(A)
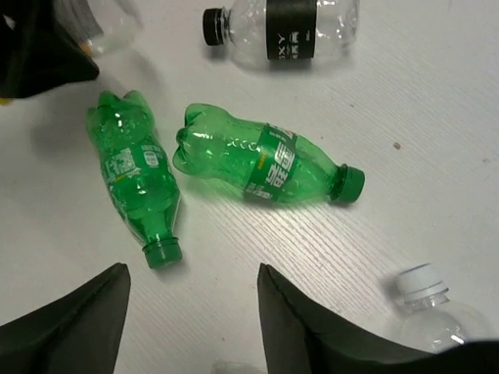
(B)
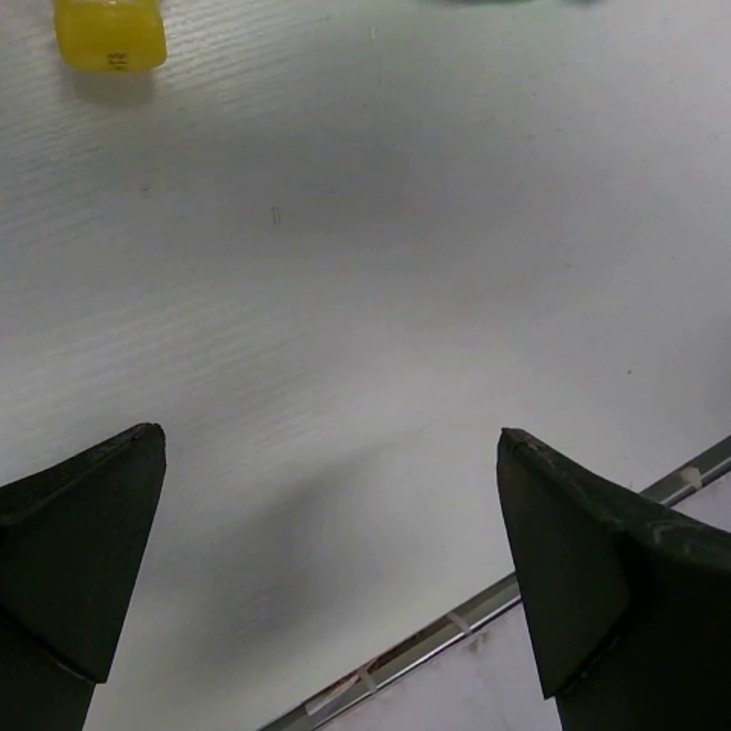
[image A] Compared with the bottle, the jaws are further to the right in the image.
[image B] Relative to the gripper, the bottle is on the left.
